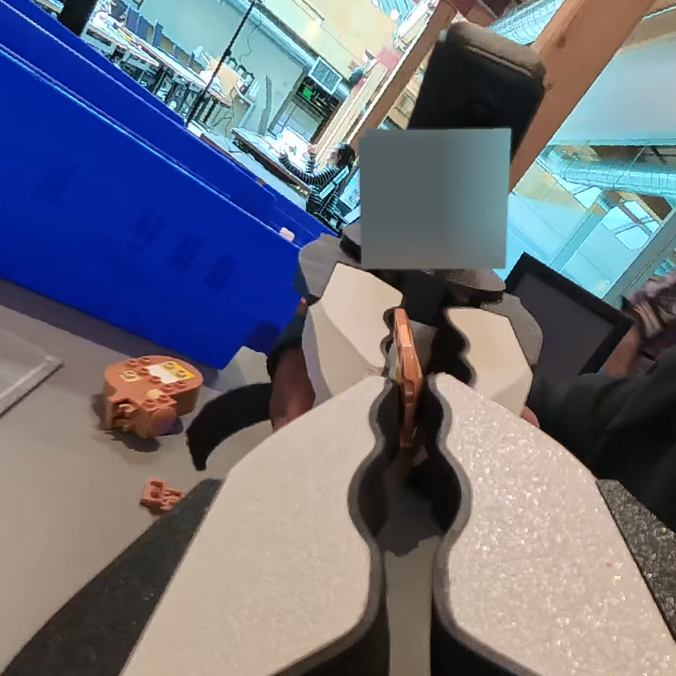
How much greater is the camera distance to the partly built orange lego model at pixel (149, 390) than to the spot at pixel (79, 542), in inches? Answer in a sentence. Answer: The partly built orange lego model at pixel (149, 390) sits deeper in the scene than the spot at pixel (79, 542), by 3.2 inches.
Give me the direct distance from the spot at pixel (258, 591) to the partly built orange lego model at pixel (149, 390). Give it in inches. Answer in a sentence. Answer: As the crow flies, the spot at pixel (258, 591) to the partly built orange lego model at pixel (149, 390) is 9.0 inches.
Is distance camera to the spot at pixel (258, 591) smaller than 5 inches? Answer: Yes.
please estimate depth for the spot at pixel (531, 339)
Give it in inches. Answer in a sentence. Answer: Looking through the camera, the spot at pixel (531, 339) is about 8.6 inches away.
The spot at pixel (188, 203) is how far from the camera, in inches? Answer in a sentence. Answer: The camera is separated from the spot at pixel (188, 203) by 13.8 inches.
